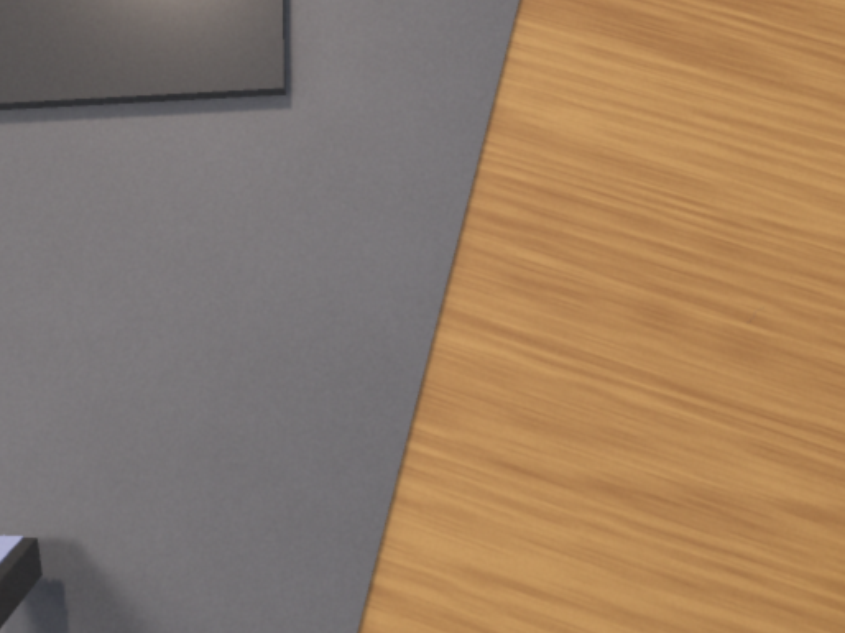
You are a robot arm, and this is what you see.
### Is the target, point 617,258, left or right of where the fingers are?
My answer: right.

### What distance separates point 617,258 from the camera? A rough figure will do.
Maybe 13 centimeters.

